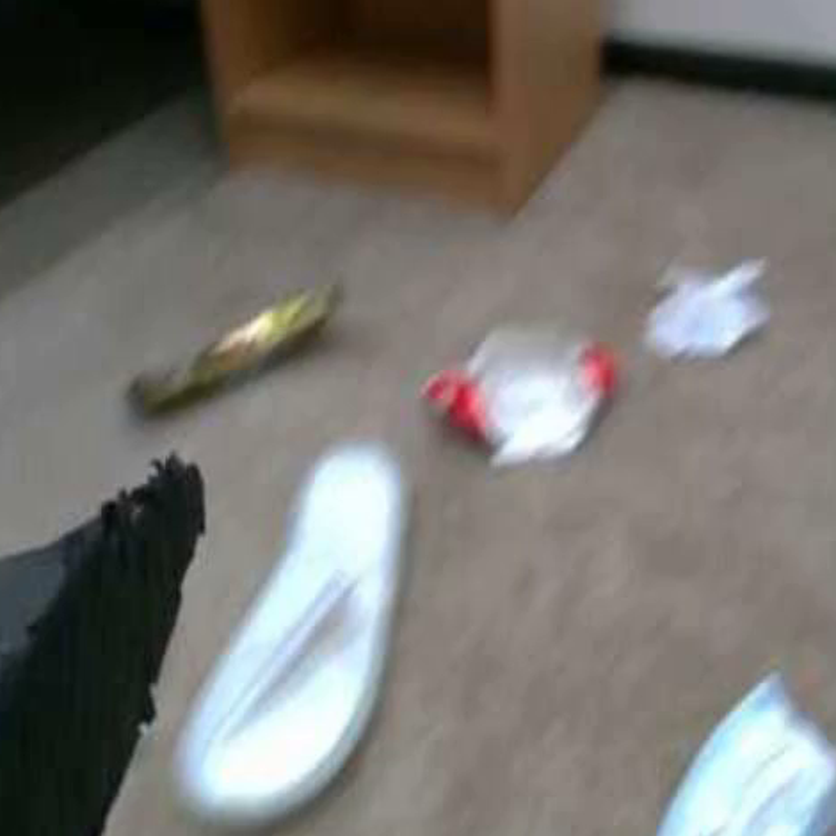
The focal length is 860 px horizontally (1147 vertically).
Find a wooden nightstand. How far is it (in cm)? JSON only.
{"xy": [399, 18], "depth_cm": 124.6}
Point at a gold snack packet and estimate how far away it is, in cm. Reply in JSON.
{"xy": [237, 347], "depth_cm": 77.4}
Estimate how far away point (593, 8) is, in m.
1.106
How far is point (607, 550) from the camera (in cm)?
60.6
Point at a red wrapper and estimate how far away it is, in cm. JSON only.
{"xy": [522, 393], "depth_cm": 69.8}
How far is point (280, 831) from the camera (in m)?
0.474
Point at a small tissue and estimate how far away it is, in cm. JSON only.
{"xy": [703, 313], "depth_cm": 79.7}
